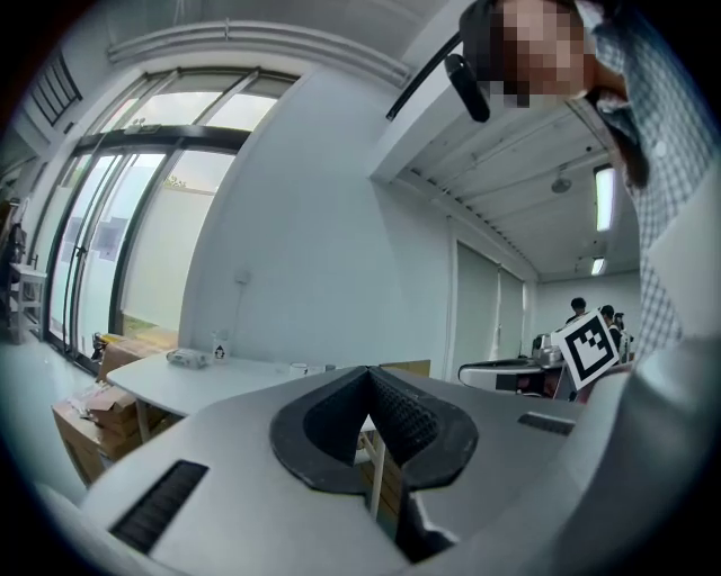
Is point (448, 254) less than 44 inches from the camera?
No
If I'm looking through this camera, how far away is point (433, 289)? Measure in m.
1.665 meters, roughly.
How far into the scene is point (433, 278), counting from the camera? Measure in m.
1.682 meters or so.
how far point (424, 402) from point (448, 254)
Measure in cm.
They're about 208.4 centimeters apart.
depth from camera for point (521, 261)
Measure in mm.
2839 millimeters or so.
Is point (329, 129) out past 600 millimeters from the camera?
Yes
